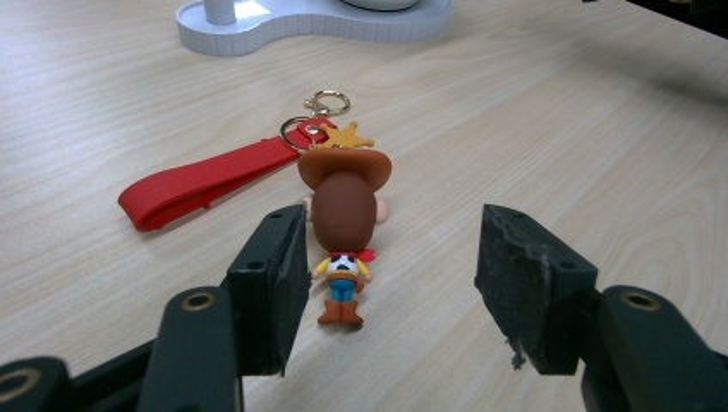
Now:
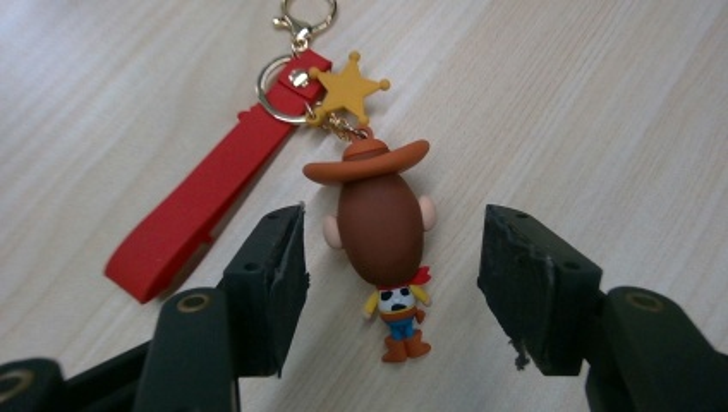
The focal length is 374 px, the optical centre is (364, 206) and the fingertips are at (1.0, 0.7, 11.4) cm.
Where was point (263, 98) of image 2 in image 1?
[282, 134]
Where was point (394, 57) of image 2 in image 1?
[387, 135]
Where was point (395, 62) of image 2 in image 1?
[388, 138]
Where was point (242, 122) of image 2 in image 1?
[262, 143]
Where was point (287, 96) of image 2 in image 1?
[300, 137]
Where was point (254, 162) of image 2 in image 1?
[262, 164]
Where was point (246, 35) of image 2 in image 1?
[283, 105]
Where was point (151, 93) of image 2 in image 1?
[205, 117]
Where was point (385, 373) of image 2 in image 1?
[316, 333]
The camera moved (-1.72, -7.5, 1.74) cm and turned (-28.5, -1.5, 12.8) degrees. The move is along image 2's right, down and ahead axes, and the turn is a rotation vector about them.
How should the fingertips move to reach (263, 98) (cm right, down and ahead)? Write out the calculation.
Match in image 1: (282, 134)
Lens distortion: small
Corrected for the turn = (282, 134) rotated by (28.5, 1.5, -12.8) degrees = (232, -70)
Parallax in y = -70 - 98 = -168 px
Pixels from centre = -70 - 206 = -276 px
Depth = (focal length * move down - pixels from centre * move ahead) / parallax = (374 * (-7.5) - (-276) * 1.74) / (-168) = (-2805 - (-480.24)) / (-168) = -2324.76 / (-168) = 13.8 cm
Right of the camera = (x - centre x) * depth / focal length = (263 - 364) * 13.8 / 374 = -3.7 cm
Down from the camera = (y - centre y) * depth / focal length = (98 - 206) * 13.8 / 374 = -4.0 cm
Offset = (right, down, depth) - fingertips = (-3.7, -4.0, 13.8) - (1.0, 0.7, 11.4) = (-4.7, -4.7, 2.4) cm
Between the fingers? no
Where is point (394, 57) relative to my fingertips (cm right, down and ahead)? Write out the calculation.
Match in image 1: (387, 135)
Lens distortion: small
Corrected for the turn = (387, 135) rotated by (28.5, 1.5, -12.8) degrees = (359, -104)
Parallax in y = -104 - 57 = -161 px
Pixels from centre = -104 - 206 = -310 px
Depth = (focal length * move down - pixels from centre * move ahead) / parallax = (374 * (-7.5) - (-310) * 1.74) / (-161) = (-2805 - (-539.4)) / (-161) = -2265.6 / (-161) = 14.1 cm
Right of the camera = (x - centre x) * depth / focal length = (394 - 364) * 14.1 / 374 = 1.1 cm
Down from the camera = (y - centre y) * depth / focal length = (57 - 206) * 14.1 / 374 = -5.6 cm
Offset = (right, down, depth) - fingertips = (1.1, -5.6, 14.1) - (1.0, 0.7, 11.4) = (0.1, -6.3, 2.7) cm
Between the fingers? no
